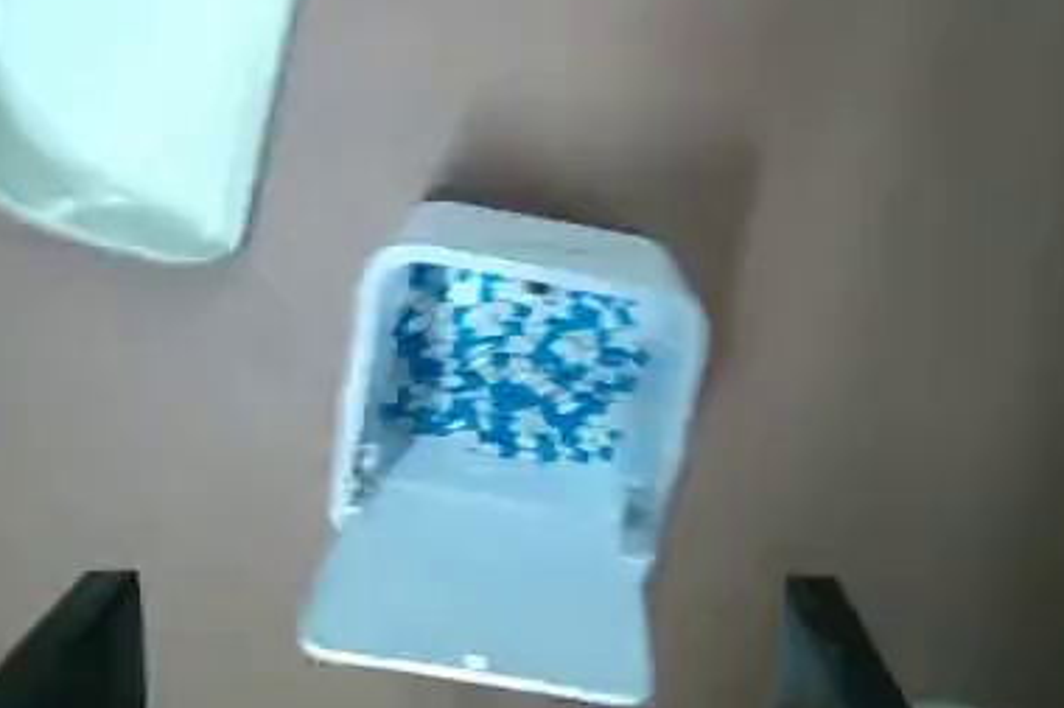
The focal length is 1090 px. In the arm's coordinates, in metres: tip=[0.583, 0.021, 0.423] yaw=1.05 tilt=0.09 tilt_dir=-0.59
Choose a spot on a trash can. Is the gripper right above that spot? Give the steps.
Trash can: at (508, 451)
Spot straight below the gripper: (528, 163)
Offset right in the image ≈ -0.013 m
Offset up in the image ≈ -0.161 m
Image right, in the arm's axes = (cos(yaw), sin(yaw)) = (cos(1.05), sin(1.05)) = (0.498, 0.867)
Image up, in the arm's axes = (-sin(yaw), cos(yaw)) = (-0.867, 0.498)
Move = offset right * image right + offset up * image up = -0.013 * (0.498, 0.867) + (-0.161) * (-0.867, 0.498) = (0.133, -0.091) m
Target = tip + move = (0.583, 0.021) + (0.133, -0.091) = (0.716, -0.070) m
Length of the move = sqrt(0.133^2 + (-0.091)^2) = 0.161 m
Lined up (within 0.02 m)? 0.161 >= 0.02, so no
